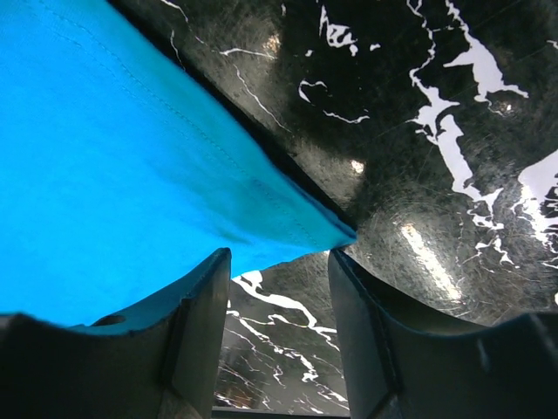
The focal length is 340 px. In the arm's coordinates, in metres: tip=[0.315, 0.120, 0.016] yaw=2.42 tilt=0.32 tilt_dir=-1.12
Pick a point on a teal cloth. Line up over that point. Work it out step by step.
Teal cloth: pixel (131, 176)
Where the gripper would land: (282, 247)
Gap right in the picture ≈ -0.069 m
Gap up in the picture ≈ 0.026 m
Picture right, in the arm's axes = (cos(yaw), sin(yaw)) = (cos(2.42), sin(2.42)) = (-0.751, 0.661)
Picture up, in the arm's axes = (-sin(yaw), cos(yaw)) = (-0.661, -0.751)
Move = gap right × picture right + gap up × picture up = -0.069 × (-0.751, 0.661) + 0.026 × (-0.661, -0.751) = (0.035, -0.065) m
Goal = tip + move = (0.315, 0.120) + (0.035, -0.065) = (0.350, 0.055) m
Distance to move = √(0.035² + (-0.065)²) = 0.074 m
Lined up before moving (within 0.02 m)? 0.074 ≥ 0.02, so no
